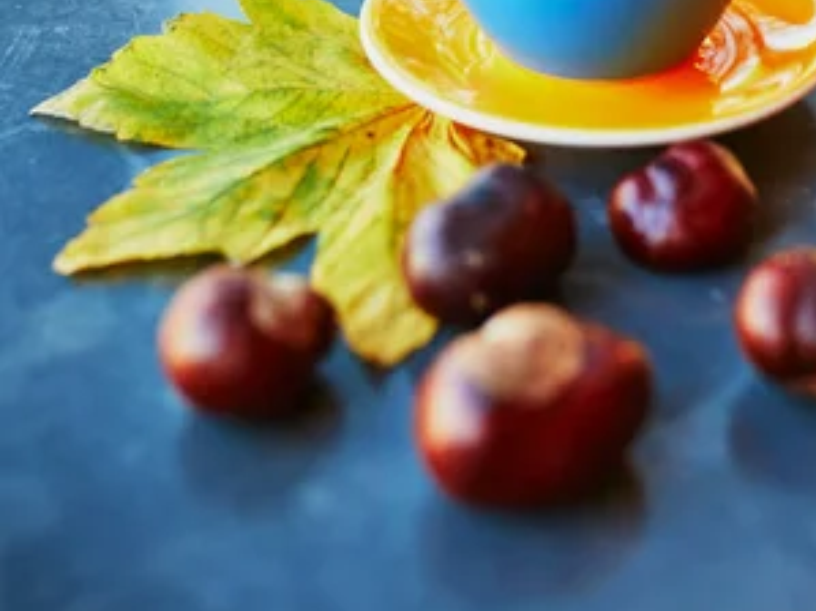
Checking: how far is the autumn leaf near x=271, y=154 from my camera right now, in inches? around 23.3 inches
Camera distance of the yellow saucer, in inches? around 23.9 inches
